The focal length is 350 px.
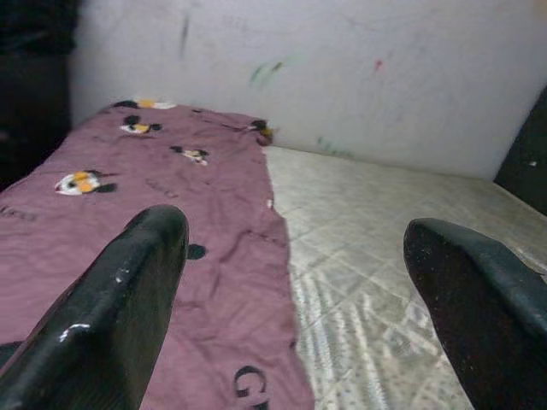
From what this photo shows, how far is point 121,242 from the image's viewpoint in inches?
2.87

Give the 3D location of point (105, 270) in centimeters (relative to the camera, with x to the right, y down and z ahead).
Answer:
(-3.2, 1.2, 6.4)

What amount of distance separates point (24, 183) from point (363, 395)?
0.84 m

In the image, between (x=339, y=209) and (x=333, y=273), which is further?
(x=339, y=209)

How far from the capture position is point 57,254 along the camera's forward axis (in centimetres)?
61.9

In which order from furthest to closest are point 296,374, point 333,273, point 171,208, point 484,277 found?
point 333,273 → point 296,374 → point 171,208 → point 484,277

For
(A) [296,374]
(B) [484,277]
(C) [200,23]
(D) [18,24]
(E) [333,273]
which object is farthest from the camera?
(C) [200,23]

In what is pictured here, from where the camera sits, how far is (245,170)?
3.575 feet

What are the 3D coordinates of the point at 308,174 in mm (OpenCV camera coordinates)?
(105, -109, 1236)

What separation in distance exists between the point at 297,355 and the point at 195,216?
1.320 feet

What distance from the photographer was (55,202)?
2.484 feet

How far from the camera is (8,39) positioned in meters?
0.88

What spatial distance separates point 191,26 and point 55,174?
2.333 feet

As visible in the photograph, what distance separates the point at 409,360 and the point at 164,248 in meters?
0.62

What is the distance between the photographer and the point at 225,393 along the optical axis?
1.471 ft

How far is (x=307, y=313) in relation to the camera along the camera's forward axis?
2.087ft

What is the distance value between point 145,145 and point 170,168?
15.2 centimetres

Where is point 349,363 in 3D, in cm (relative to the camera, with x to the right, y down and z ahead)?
(11.3, 25.4, 55.9)

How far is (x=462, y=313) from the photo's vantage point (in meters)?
0.07

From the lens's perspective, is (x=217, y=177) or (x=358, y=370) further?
(x=217, y=177)

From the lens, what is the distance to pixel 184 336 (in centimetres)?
51.1

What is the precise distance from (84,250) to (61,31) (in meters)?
0.70

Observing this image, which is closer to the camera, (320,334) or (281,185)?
(320,334)
